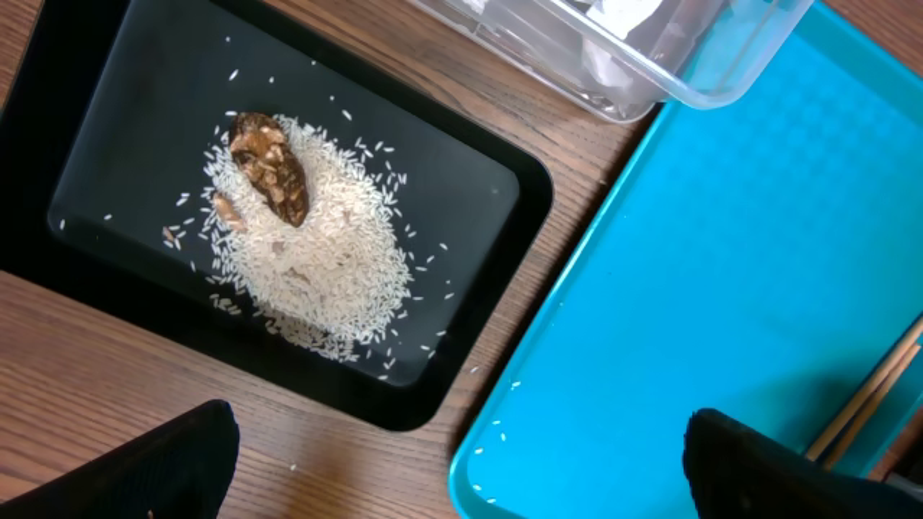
Question: how far do the fingers have to go forward to get to the black tray near 476,309
Answer: 19.3 centimetres

Question: how much do we shift the wrist sideways to center the fingers on the black tray near 476,309
Answer: right: 0.9 centimetres

